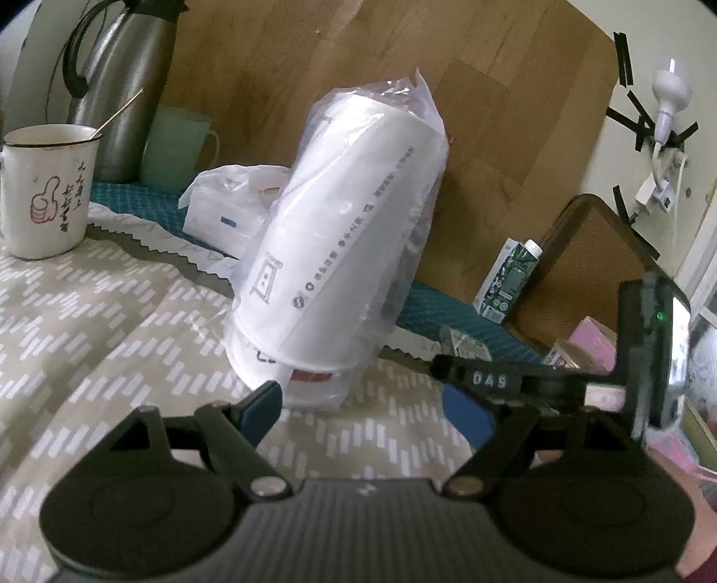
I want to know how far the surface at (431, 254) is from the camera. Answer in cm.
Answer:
49.1 cm
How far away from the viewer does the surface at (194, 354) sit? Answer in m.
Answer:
0.167 m
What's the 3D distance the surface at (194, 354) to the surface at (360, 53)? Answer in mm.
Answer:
420 mm
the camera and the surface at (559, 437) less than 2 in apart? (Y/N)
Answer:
N
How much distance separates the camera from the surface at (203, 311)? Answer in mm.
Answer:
199 mm
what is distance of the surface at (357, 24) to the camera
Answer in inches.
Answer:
13.0 in
